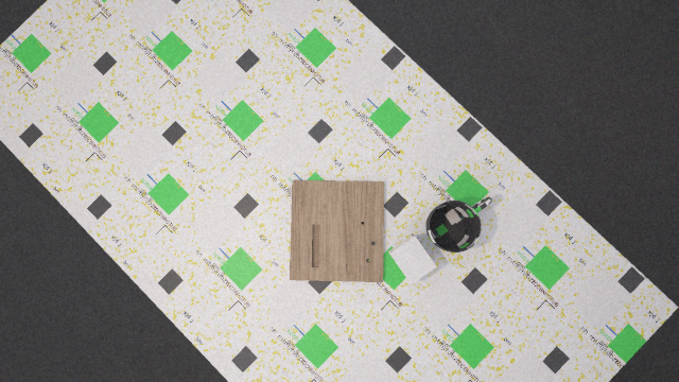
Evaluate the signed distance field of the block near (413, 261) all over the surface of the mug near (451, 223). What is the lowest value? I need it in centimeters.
1.8 cm
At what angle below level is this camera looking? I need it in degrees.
85 deg
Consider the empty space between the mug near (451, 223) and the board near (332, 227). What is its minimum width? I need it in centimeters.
7.4 cm
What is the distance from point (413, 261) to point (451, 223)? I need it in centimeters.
11.3 cm
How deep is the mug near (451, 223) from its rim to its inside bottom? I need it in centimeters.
7.2 cm
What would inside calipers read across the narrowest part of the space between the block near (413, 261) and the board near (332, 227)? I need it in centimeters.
0.9 cm
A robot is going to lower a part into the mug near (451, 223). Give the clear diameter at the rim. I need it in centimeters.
8.2 cm
